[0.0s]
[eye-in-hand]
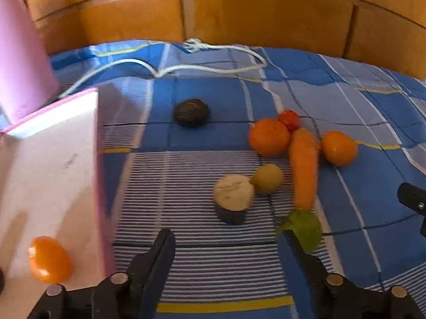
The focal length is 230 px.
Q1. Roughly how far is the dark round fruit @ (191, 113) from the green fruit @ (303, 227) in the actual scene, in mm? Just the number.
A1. 175

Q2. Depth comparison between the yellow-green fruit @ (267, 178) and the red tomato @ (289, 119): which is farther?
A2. red tomato

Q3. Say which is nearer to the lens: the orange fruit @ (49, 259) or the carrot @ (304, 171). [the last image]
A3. orange fruit

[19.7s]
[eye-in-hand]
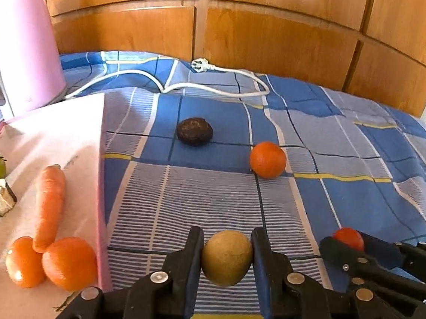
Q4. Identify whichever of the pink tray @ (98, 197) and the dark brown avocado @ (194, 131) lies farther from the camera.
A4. dark brown avocado

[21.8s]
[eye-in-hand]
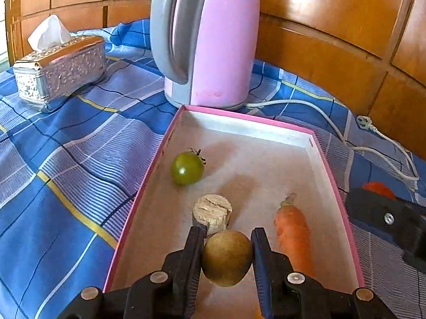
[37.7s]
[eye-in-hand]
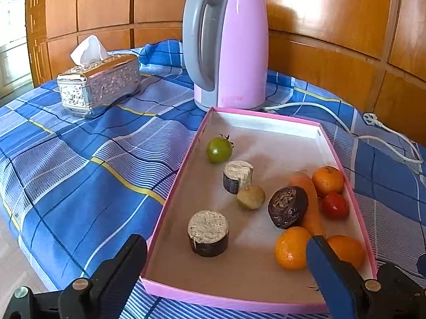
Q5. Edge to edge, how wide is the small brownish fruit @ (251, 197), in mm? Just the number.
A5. 29

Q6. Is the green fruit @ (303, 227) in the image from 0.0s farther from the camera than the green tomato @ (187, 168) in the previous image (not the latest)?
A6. nope

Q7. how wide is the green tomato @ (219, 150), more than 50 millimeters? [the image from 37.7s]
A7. nope

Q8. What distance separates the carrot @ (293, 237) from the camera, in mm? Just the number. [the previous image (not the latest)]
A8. 174

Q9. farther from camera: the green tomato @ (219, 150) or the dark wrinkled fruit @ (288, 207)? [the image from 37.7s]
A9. green tomato

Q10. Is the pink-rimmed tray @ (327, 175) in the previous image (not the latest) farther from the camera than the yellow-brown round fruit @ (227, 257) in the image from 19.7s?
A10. yep

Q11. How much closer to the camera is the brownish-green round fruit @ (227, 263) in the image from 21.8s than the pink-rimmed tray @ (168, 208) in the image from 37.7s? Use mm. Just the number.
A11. 102

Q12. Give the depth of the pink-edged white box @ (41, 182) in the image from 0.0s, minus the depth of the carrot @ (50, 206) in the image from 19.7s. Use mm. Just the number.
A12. 53

